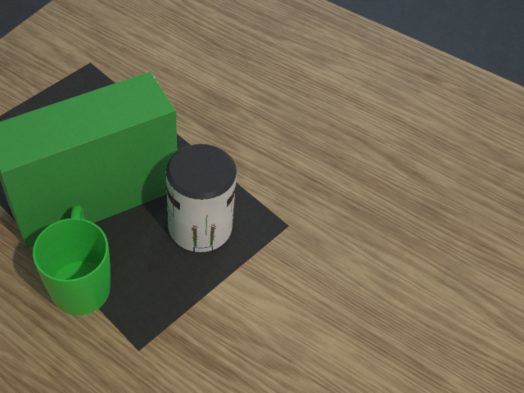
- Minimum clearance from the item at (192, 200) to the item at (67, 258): 8.0 centimeters
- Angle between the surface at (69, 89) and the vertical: 90 degrees
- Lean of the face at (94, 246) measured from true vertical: 4 degrees
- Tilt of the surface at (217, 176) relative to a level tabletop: 0 degrees
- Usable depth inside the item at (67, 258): 7.5 centimeters
